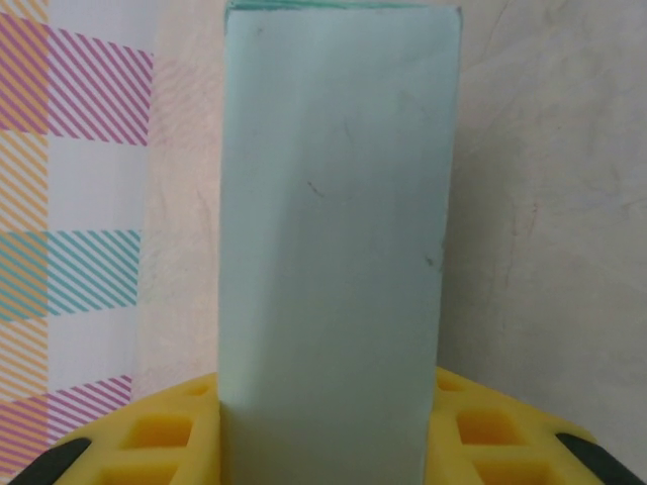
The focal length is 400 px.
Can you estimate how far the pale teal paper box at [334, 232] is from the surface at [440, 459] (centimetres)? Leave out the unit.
3.8
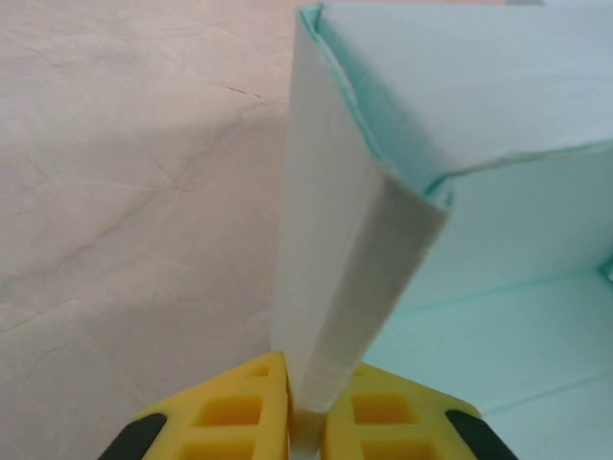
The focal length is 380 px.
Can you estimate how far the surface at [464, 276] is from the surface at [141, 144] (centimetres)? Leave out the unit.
15.1
